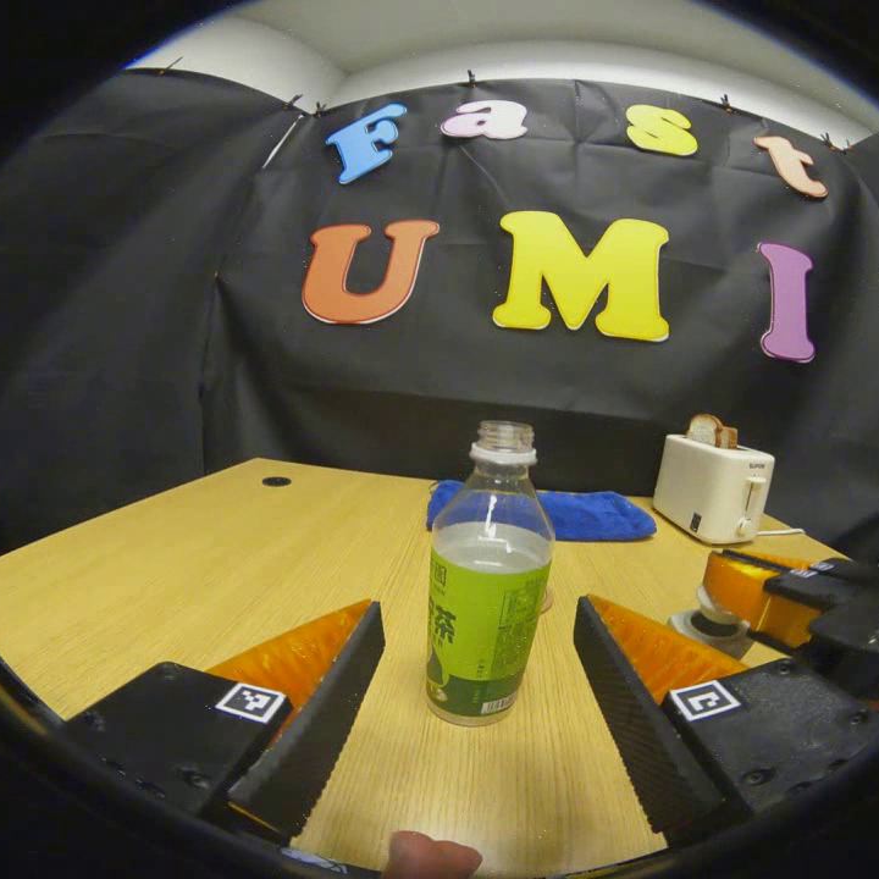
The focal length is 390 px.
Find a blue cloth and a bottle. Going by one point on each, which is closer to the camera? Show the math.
Blue cloth: at (593, 517), depth ≈ 53.9 cm
Bottle: at (491, 557), depth ≈ 15.2 cm
Compare the depths: 15.2 < 53.9
Closer to the camera: bottle
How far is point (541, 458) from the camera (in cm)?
69.9
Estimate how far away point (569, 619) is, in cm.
30.5
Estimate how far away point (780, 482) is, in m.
0.663
